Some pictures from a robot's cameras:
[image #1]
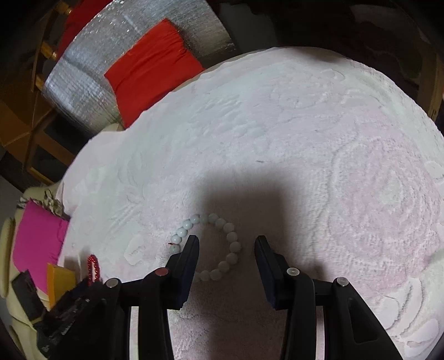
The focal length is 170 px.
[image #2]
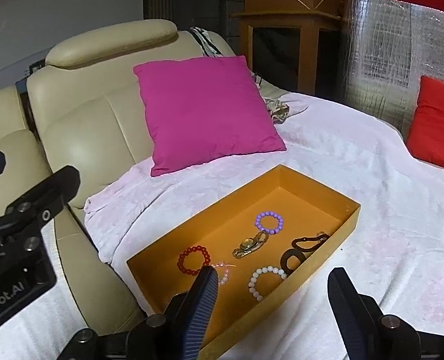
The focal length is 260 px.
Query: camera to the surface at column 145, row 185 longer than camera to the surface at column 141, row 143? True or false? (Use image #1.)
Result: False.
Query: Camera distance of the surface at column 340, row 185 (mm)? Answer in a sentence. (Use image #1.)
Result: The surface at column 340, row 185 has a depth from the camera of 110 millimeters.
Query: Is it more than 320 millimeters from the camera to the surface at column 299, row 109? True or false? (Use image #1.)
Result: False.
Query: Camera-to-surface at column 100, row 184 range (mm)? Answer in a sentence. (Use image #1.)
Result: The z-distance from the camera to the surface at column 100, row 184 is 353 millimeters.
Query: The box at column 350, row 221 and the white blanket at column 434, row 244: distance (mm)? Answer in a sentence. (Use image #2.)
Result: The Euclidean distance from the box at column 350, row 221 to the white blanket at column 434, row 244 measures 202 millimeters.
